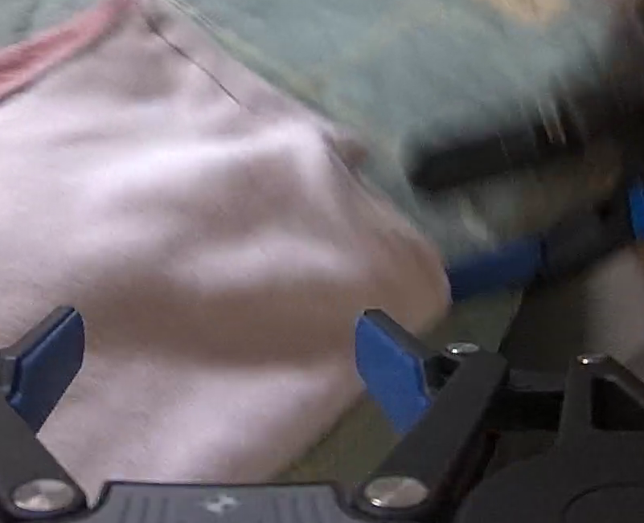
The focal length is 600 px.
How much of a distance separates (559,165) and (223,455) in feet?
0.474

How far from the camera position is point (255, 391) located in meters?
0.217

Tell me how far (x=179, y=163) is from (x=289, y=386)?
0.102 m

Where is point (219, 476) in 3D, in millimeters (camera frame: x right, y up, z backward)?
(-34, -76, -200)

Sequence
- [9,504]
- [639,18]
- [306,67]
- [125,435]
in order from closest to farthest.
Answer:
[9,504]
[639,18]
[125,435]
[306,67]

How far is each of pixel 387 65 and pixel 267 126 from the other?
0.464 ft

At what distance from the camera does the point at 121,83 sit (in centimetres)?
27.3

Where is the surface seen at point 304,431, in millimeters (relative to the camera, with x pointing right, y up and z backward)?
(-5, -64, -219)

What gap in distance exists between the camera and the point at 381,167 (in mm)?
317

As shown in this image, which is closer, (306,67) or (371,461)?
(371,461)

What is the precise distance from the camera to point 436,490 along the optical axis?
0.068 m

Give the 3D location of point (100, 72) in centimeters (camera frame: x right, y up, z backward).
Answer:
(-11.1, 9.4, -27.6)

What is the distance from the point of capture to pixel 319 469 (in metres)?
0.216

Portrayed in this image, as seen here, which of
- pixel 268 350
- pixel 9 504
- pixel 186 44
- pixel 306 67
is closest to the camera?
pixel 9 504

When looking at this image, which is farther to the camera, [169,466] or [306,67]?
[306,67]

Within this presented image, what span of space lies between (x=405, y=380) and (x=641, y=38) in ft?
0.372

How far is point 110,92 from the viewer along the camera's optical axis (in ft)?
0.882

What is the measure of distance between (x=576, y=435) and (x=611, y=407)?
18mm

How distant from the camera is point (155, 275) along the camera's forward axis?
210 mm

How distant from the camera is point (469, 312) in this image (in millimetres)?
282

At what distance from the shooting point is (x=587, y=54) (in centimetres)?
42.6

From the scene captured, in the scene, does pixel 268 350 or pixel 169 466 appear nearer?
pixel 169 466

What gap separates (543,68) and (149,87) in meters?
0.283
